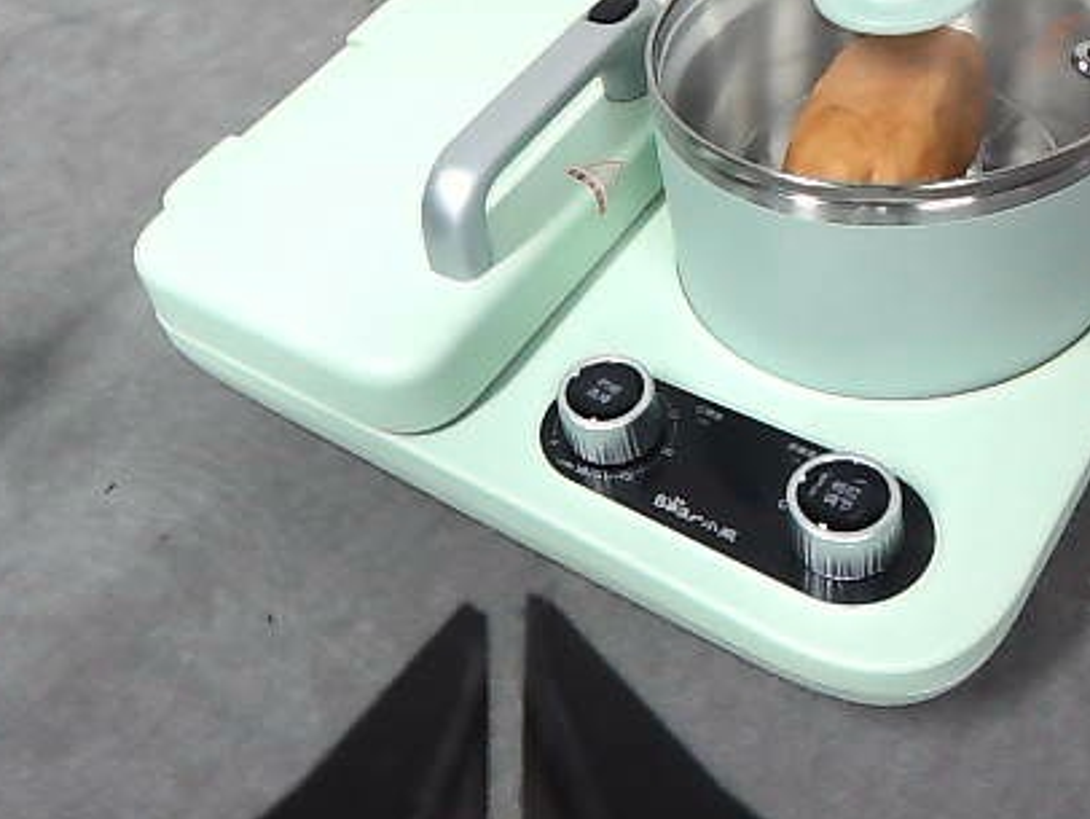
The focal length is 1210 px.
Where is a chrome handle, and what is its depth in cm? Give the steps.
Pixel: (514, 146)
Edges: (428, 250), (653, 1)
Size in the image = √((653 − 428)² + (250 − 1)²) = 336 px
True size ≈ 12.8 cm
Depth = focal length × true size / size in the image = 1210 × 12.8 / 336 = 46.1 cm
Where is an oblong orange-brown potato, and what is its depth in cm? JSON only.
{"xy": [889, 108], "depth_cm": 37.1}
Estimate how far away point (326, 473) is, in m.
0.499
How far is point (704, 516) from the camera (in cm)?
38.2
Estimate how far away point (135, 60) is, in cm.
75.8
